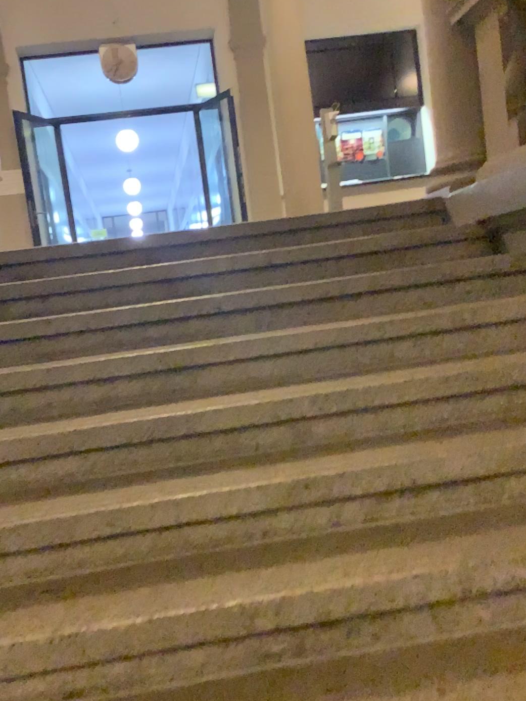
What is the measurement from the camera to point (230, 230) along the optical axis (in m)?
3.55

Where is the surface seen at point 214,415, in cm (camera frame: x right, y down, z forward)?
(-14, 19, 228)

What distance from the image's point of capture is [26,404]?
237 centimetres

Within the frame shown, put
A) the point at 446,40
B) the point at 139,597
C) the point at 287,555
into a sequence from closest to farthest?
the point at 139,597 → the point at 287,555 → the point at 446,40

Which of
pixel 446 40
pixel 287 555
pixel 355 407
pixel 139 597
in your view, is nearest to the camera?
pixel 139 597

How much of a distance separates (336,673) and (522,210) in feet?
6.57

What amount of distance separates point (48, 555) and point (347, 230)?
203cm

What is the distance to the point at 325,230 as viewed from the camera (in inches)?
136

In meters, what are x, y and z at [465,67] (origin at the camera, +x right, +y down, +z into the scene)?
(0.97, -1.36, 3.94)

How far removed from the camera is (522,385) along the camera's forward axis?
229 centimetres

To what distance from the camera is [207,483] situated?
1960 mm

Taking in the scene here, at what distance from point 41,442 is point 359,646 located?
1055 mm

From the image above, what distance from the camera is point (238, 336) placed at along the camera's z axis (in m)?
2.69

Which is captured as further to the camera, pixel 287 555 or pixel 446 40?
pixel 446 40

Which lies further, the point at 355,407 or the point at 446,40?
the point at 446,40

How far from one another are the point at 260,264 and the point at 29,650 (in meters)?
1.98

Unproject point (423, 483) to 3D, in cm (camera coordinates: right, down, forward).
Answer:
(40, 33, 201)

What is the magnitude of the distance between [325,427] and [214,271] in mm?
1158

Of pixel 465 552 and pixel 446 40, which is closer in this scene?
pixel 465 552

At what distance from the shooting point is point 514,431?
213 centimetres

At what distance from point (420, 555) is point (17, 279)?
2181 mm

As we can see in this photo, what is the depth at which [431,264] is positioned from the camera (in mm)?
3081

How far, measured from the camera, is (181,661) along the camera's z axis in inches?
62.6
